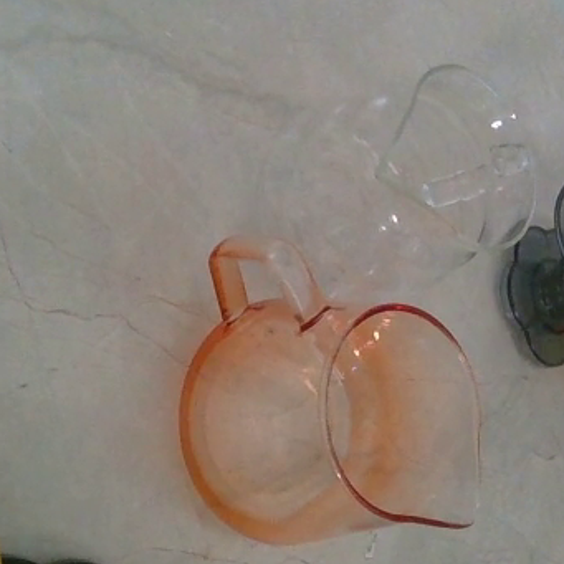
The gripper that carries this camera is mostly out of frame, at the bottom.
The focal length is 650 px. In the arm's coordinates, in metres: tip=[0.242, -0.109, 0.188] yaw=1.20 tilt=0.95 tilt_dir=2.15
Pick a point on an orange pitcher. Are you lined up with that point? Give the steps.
Orange pitcher: pixel (389, 411)
Where the gripper would land if it went straight down: (7, 508)
Offset right in the image ≈ 0.164 m
Offset up in the image ≈ 0.041 m
Image right, in the arm's axes = (cos(yaw), sin(yaw)) = (cos(1.20), sin(1.20)) = (0.362, 0.932)
Image up, in the arm's axes = (-sin(yaw), cos(yaw)) = (-0.932, 0.362)
Move = offset right × image right + offset up × image up = 0.164 × (0.362, 0.932) + 0.041 × (-0.932, 0.362) = (0.021, 0.168) m
New position = tip + move = (0.242, -0.109) + (0.021, 0.168) = (0.263, 0.059) m
Distance to move = √(0.021² + 0.168²) = 0.169 m
Lined up (within 0.02 m)? 0.169 ≥ 0.02, so no
